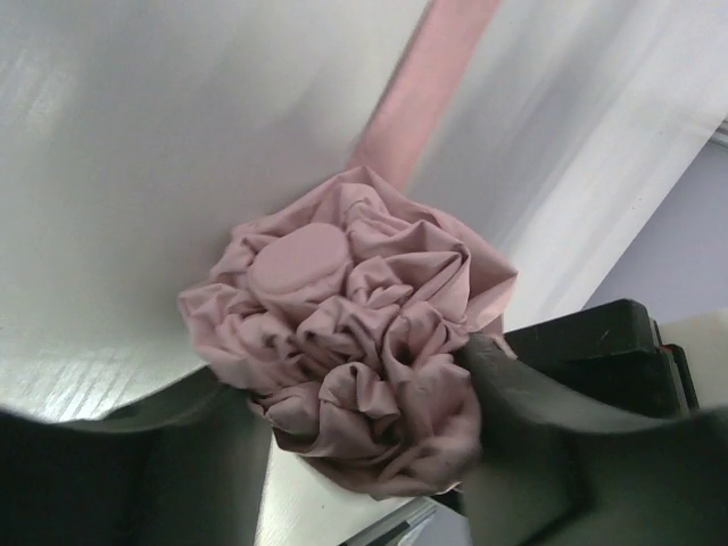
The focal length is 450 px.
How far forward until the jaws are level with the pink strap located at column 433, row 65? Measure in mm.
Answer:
The approach-axis offset between the TCP and the pink strap located at column 433, row 65 is 58mm.
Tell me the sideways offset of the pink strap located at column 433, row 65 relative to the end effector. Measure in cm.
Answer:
Relative to the jaws, the side-to-side position of the pink strap located at column 433, row 65 is 2.3cm to the right.
